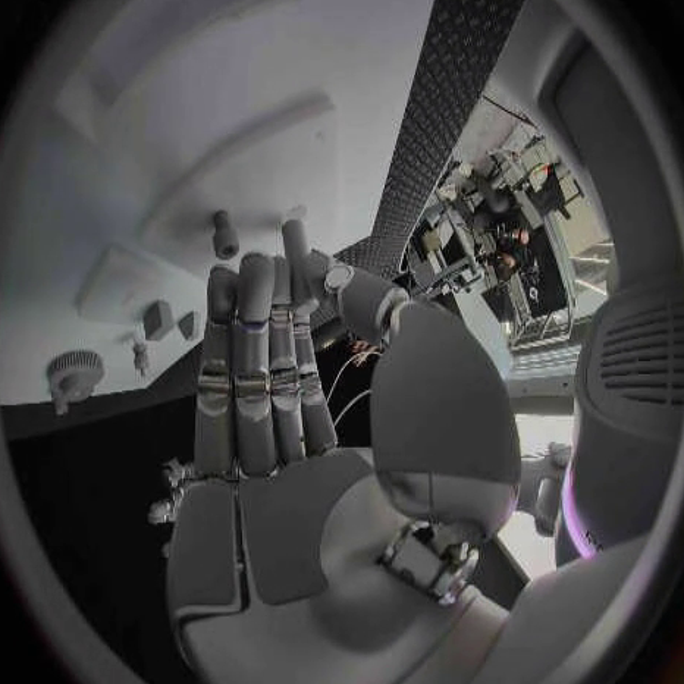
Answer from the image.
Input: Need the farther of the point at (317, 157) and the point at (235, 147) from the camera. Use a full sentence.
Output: In terms of distance to the camera, between the point at (317, 157) and the point at (235, 147) the larger belongs to the point at (317, 157).
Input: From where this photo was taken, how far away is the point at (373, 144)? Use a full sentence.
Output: The point at (373, 144) sits 108 mm from the camera.
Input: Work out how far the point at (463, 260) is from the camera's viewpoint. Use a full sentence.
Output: By my estimate, the point at (463, 260) is 1070 mm from the camera.
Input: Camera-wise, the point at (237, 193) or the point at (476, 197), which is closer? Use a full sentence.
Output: Of the point at (237, 193) and the point at (476, 197), the shallower in depth is the point at (237, 193).
